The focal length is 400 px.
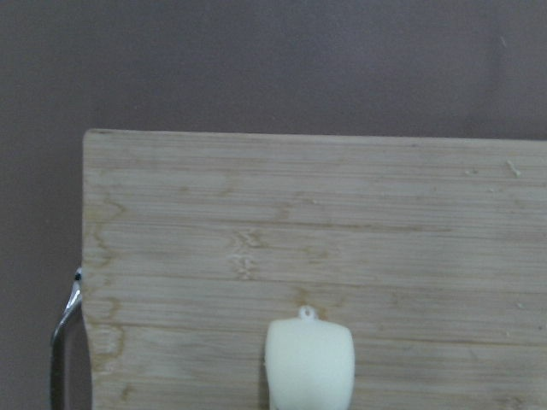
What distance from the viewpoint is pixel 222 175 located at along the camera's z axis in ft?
0.558

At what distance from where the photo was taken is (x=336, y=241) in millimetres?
169

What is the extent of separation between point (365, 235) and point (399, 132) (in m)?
0.054

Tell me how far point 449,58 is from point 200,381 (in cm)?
18.5

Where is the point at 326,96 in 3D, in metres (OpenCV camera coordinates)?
(0.025, -0.051, 0.186)

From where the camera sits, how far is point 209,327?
0.172 m

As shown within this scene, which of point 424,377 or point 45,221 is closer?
point 424,377

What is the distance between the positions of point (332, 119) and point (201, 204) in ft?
0.241

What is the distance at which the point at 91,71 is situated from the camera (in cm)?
19.1

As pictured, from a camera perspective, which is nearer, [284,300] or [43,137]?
[284,300]

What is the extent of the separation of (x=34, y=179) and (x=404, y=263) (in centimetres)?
17.9

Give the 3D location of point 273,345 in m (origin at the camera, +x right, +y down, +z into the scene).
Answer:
(0.000, 0.056, 0.155)

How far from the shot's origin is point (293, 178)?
0.169 metres

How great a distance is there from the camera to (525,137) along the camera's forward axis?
183 millimetres

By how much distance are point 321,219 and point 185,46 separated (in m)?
0.105

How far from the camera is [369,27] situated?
185 mm

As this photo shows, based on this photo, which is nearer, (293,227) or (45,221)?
(293,227)

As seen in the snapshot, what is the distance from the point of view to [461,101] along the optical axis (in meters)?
0.184

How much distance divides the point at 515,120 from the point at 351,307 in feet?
0.380

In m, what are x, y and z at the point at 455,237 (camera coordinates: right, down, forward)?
(0.076, 0.014, 0.167)

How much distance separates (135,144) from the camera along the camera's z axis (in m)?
0.172
